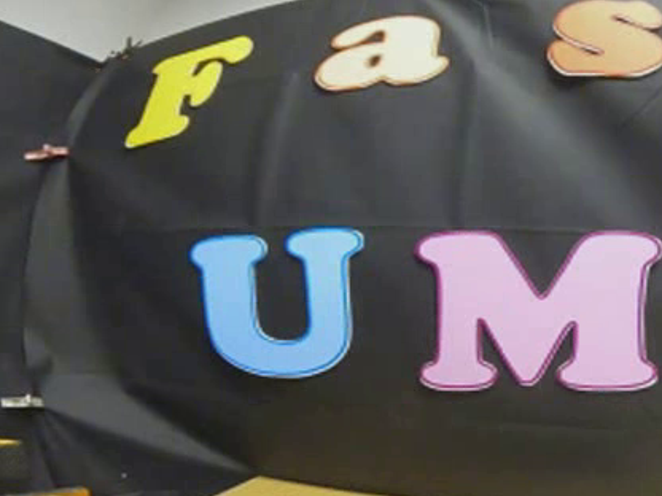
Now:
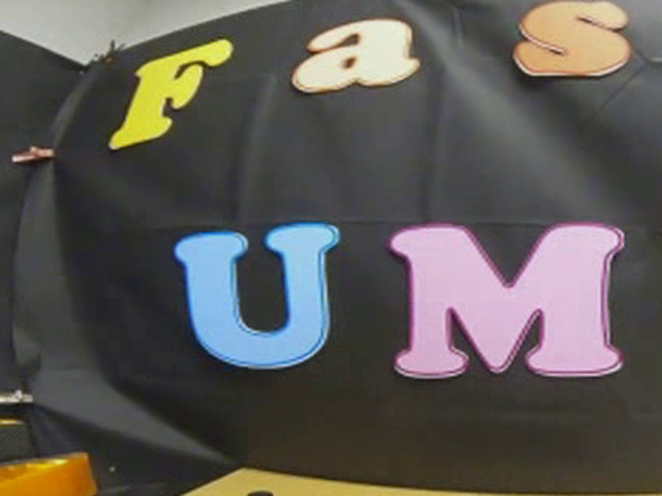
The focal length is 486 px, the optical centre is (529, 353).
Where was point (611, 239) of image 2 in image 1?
[650, 248]
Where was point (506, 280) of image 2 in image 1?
[539, 290]
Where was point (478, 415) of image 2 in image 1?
[506, 429]
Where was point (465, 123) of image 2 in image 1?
[496, 124]
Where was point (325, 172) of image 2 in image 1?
[349, 174]
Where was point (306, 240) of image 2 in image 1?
[329, 245]
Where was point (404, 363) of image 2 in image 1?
[431, 375]
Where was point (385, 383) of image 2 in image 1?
[410, 396]
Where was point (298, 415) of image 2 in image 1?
[318, 426]
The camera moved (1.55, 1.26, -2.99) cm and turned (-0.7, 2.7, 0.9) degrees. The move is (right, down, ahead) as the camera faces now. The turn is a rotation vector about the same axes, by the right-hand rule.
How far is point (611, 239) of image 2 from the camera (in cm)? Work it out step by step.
In image 1: (650, 248)
Lens distortion: too large to triangulate
Depth ≈ 67.9 cm
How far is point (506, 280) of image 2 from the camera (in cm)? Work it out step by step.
In image 1: (539, 290)
Lens distortion: too large to triangulate
Depth ≈ 70.4 cm
